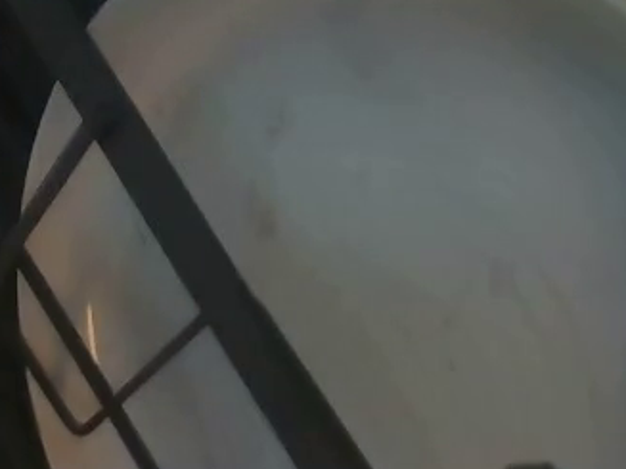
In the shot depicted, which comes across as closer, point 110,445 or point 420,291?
point 420,291

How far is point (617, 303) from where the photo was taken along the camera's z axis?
19.8 centimetres

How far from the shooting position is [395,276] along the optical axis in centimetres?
22.3

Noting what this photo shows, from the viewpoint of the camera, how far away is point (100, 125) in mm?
200

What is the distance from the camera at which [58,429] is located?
0.276 meters

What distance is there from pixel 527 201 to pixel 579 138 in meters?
0.015

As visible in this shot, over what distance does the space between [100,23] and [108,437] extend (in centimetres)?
9.7

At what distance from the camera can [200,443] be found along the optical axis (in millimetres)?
253

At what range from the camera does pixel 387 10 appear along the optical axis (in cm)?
21.2

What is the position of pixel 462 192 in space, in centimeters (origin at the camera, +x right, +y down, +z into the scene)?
(2.7, -0.8, 21.2)

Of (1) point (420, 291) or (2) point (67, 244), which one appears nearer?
(1) point (420, 291)

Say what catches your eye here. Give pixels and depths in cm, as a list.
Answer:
- plate (450, 272): 21.6 cm

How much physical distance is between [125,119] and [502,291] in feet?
0.242

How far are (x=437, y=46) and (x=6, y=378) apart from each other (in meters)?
0.141

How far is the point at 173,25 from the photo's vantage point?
0.771 ft

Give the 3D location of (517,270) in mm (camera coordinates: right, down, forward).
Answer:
(37, 7, 208)

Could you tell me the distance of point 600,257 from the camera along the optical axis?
19.8 centimetres
